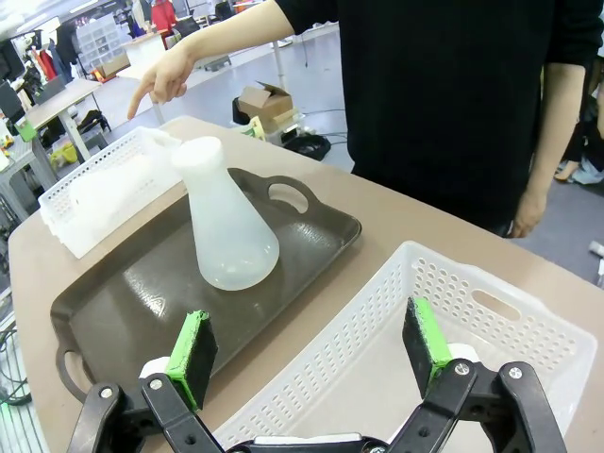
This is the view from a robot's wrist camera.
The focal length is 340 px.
> Which lies at the greater depth: the point at [243, 253] or the point at [175, 109]?
the point at [175, 109]
> So how far away from us is the point at [225, 107] in this picture?
about 318.4 centimeters
> How far is the point at [102, 279] from me, looking through this camera?
about 45.1 centimeters
> what depth is the point at [459, 260] at
about 38.4 centimeters
